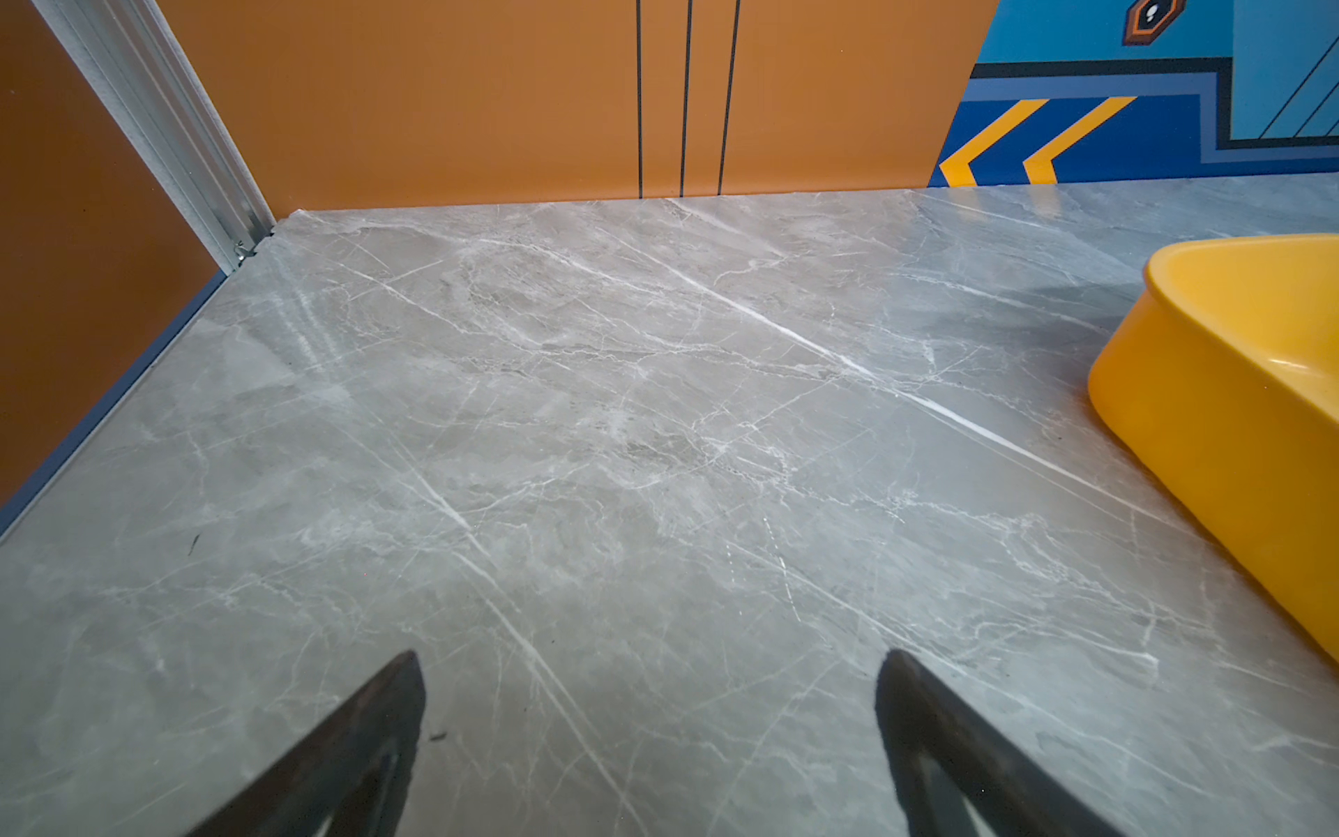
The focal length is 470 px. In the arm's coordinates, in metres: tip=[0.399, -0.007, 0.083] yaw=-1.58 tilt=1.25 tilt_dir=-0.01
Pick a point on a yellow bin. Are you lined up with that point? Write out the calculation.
Yellow bin: at (1169, 399)
Spot straight below the gripper: (651, 762)
Gap right in the picture: about 0.216 m
Gap up in the picture: about 0.109 m
Picture right, in the arm's axes = (cos(yaw), sin(yaw)) = (cos(-1.58), sin(-1.58)) = (-0.009, -1.000)
Picture up, in the arm's axes = (-sin(yaw), cos(yaw)) = (1.000, -0.009)
Move = gap right * picture right + gap up * picture up = 0.216 * (-0.009, -1.000) + 0.109 * (1.000, -0.009) = (0.107, -0.217) m
Target = tip + move = (0.399, -0.007) + (0.107, -0.217) = (0.506, -0.224) m
Length of the move = sqrt(0.107^2 + (-0.217)^2) = 0.242 m
Lined up (within 0.02 m)? 0.242 >= 0.02, so no
